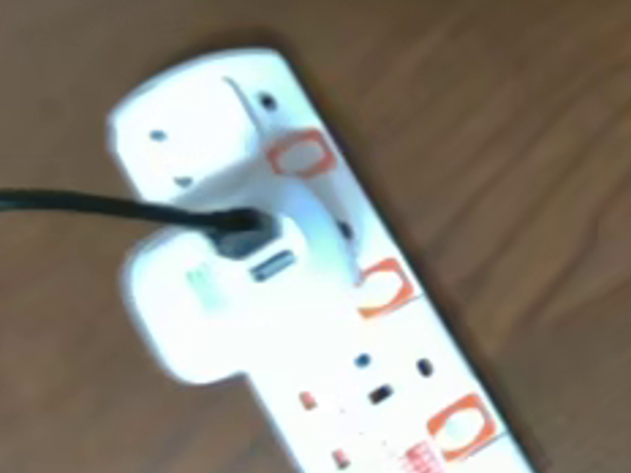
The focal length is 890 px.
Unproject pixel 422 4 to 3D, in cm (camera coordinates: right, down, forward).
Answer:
(4.3, -9.2, 34.5)

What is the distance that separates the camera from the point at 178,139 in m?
0.319

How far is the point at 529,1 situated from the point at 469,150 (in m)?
0.065

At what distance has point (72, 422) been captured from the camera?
34.1 centimetres

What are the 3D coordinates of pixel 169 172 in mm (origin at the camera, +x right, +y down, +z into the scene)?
(-50, -23, 318)

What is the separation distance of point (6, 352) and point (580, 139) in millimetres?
232

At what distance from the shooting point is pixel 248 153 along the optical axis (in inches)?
12.35

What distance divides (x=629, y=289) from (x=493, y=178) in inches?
2.59

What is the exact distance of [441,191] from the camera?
33.4 cm

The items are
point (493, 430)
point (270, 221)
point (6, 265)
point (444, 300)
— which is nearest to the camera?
point (270, 221)

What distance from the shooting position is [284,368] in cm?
30.8

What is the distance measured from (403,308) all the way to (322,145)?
0.065m

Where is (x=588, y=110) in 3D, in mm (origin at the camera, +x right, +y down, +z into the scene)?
(106, -49, 330)

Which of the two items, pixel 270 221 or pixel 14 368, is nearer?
pixel 270 221

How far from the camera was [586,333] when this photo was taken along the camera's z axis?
1.047 ft

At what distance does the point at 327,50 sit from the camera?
1.140 feet

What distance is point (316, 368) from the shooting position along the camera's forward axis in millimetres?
305

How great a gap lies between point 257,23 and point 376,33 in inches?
1.88

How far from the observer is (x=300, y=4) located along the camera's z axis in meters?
0.351

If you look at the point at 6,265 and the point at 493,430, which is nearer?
the point at 493,430

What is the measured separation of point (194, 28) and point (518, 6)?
12.9 cm

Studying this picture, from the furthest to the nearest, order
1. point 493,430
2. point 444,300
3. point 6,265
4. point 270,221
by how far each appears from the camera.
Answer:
point 6,265, point 444,300, point 493,430, point 270,221

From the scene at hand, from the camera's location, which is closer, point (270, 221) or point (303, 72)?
point (270, 221)
